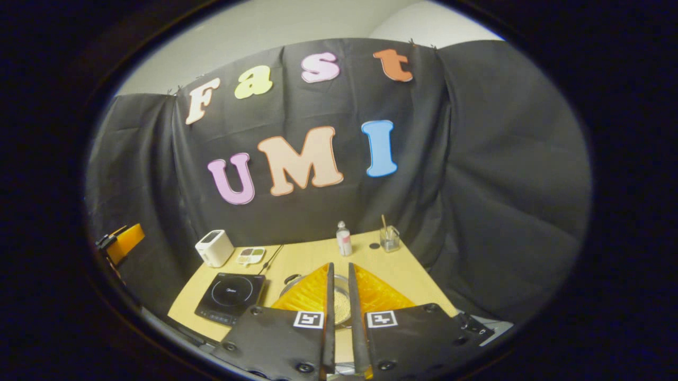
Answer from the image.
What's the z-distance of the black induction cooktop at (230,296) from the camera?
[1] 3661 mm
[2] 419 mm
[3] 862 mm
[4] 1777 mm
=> 2
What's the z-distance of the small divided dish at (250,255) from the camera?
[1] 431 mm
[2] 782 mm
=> 2
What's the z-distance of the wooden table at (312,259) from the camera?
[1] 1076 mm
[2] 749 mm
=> 2
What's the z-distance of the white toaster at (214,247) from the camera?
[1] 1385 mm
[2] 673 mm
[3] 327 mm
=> 2
